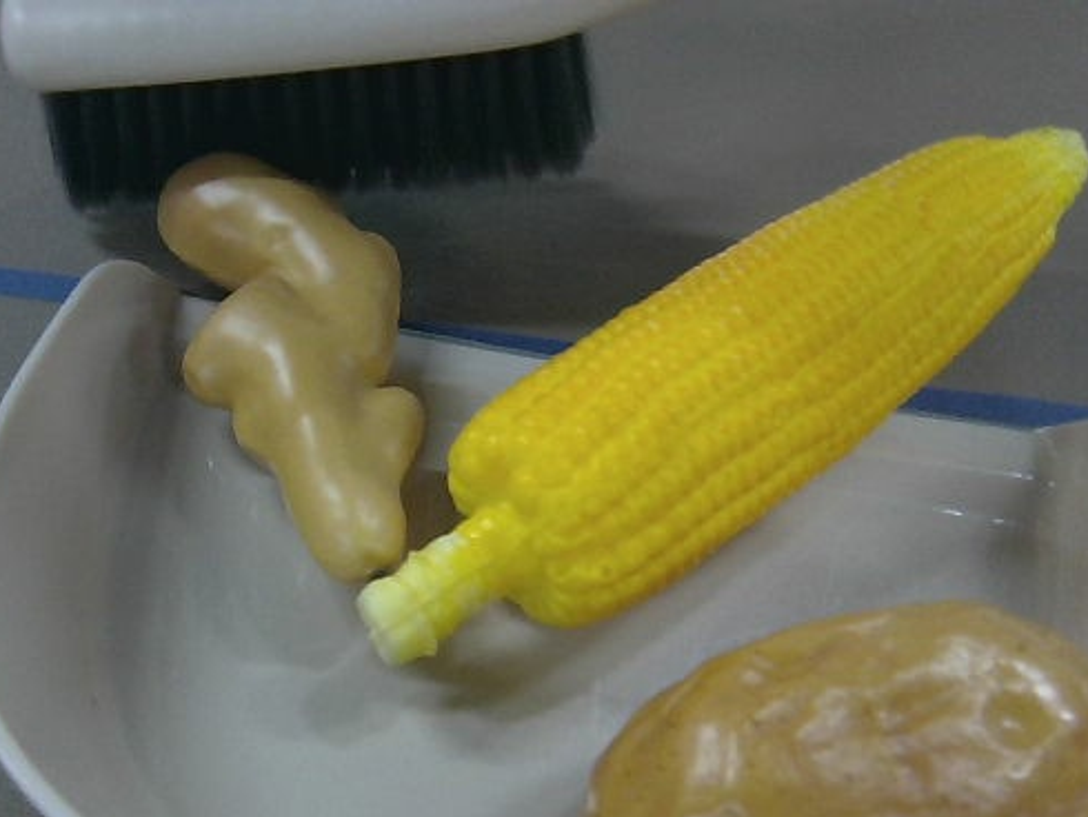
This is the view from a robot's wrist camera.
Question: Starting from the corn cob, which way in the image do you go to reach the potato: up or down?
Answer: down

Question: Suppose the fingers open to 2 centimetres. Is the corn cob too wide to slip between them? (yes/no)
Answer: yes

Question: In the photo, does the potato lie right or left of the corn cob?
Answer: right

